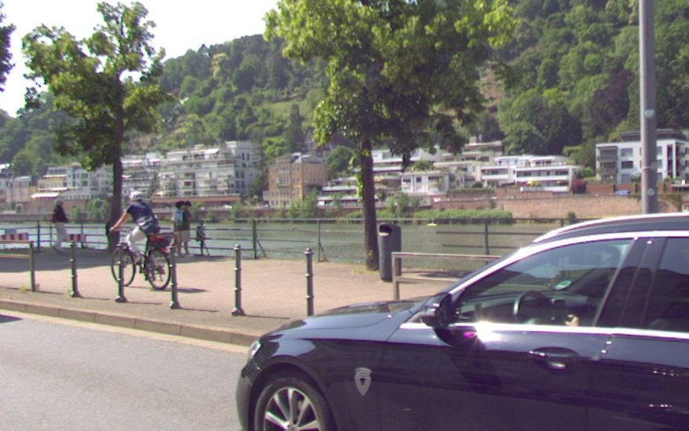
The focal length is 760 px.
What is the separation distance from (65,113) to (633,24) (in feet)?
73.2

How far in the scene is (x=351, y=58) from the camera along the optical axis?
13845mm

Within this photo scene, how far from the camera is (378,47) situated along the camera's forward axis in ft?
43.9

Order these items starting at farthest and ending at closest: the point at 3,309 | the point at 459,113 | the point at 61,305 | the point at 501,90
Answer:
1. the point at 459,113
2. the point at 501,90
3. the point at 3,309
4. the point at 61,305

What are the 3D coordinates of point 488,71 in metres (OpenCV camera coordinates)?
(2.75, -2.64, 14.21)

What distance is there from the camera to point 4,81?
3081 centimetres

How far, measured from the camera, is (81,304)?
40.2 ft

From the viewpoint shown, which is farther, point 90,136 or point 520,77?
point 90,136

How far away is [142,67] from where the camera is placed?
2476 centimetres

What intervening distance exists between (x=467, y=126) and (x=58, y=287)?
8.79 metres

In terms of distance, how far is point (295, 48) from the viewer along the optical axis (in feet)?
50.1

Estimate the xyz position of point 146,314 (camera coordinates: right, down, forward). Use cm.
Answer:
(-264, 130, 1077)

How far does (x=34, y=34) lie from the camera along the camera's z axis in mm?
23562

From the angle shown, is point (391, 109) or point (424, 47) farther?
point (391, 109)

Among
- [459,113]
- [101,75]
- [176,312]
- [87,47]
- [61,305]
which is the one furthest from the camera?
[101,75]

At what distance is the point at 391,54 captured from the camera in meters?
13.2

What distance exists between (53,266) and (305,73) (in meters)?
9.27

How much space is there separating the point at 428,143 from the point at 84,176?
1257 centimetres

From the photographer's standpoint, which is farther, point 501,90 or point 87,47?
point 87,47

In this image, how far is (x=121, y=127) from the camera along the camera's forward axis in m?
25.2

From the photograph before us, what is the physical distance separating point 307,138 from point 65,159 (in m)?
12.9

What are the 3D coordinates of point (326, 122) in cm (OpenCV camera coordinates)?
(-35, -187, 1592)

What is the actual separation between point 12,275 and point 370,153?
29.2ft
